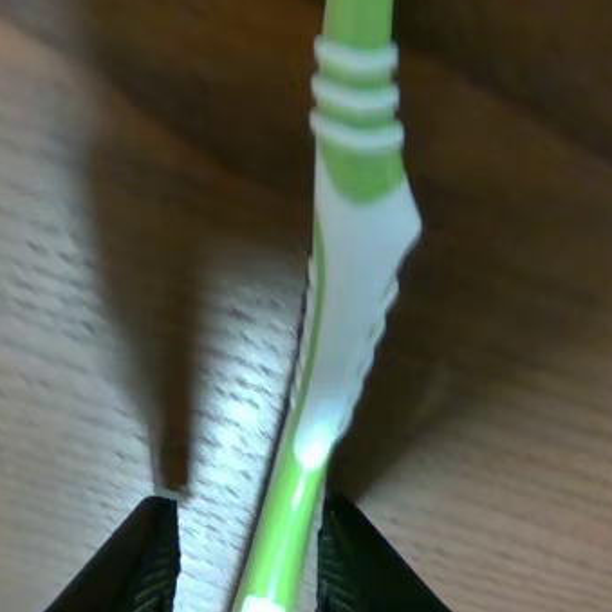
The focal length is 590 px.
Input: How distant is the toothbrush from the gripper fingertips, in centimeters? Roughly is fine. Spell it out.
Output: five centimetres
